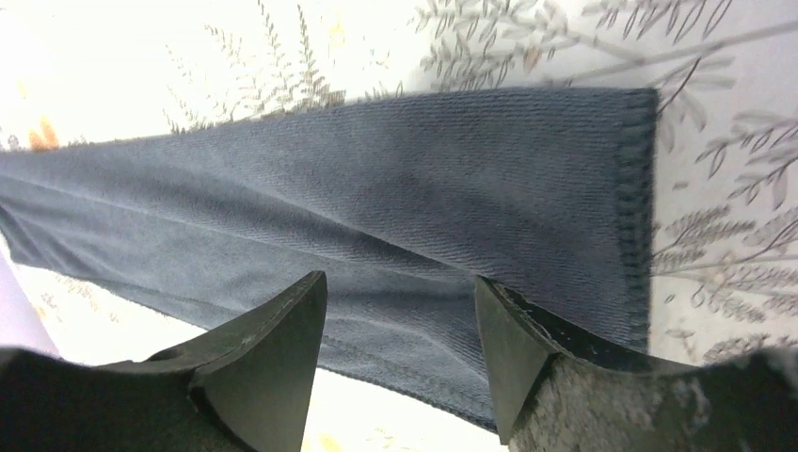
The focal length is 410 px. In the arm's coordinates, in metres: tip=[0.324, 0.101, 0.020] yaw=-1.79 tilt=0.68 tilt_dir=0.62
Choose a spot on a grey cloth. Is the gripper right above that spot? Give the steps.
Grey cloth: pixel (408, 193)
Where the gripper would land: (422, 258)
Error right in the image ≈ -0.005 m
Error up in the image ≈ 0.028 m
Image right, in the arm's axes = (cos(yaw), sin(yaw)) = (cos(-1.79), sin(-1.79)) = (-0.217, -0.976)
Image up, in the arm's axes = (-sin(yaw), cos(yaw)) = (0.976, -0.217)
Move = error right × image right + error up × image up = -0.005 × (-0.217, -0.976) + 0.028 × (0.976, -0.217) = (0.028, -0.001) m
New position = tip + move = (0.324, 0.101) + (0.028, -0.001) = (0.352, 0.100) m
Distance to move = √(0.028² + (-0.001)²) = 0.028 m
Lined up (within 0.02 m)? 0.028 ≥ 0.02, so no
